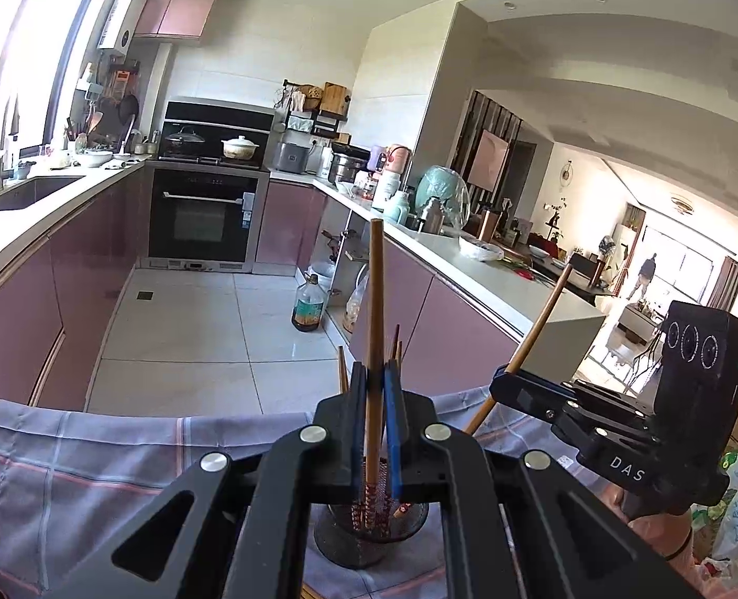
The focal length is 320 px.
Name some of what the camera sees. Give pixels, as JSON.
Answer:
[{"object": "checked cloth", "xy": [82, 473]}]

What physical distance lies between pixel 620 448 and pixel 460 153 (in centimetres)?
378.3

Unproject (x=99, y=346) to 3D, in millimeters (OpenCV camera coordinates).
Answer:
(-1277, 235, 1117)

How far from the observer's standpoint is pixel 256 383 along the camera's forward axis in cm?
142.1

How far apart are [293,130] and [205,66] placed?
1.000 meters

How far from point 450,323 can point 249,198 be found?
5.655 ft

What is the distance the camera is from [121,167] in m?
1.190

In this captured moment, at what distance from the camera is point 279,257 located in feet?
7.960

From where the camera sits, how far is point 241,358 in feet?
5.030

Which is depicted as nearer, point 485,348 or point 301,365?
point 485,348

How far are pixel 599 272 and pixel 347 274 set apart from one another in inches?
78.13

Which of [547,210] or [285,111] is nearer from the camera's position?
[285,111]

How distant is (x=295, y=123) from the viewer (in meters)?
2.366

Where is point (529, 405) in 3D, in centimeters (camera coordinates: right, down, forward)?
(8.9, 6.0, 15.8)

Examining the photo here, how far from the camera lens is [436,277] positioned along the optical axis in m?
1.092

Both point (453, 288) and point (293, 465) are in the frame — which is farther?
point (453, 288)

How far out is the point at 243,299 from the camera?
203.5 cm

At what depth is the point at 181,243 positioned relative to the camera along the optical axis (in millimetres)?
2022
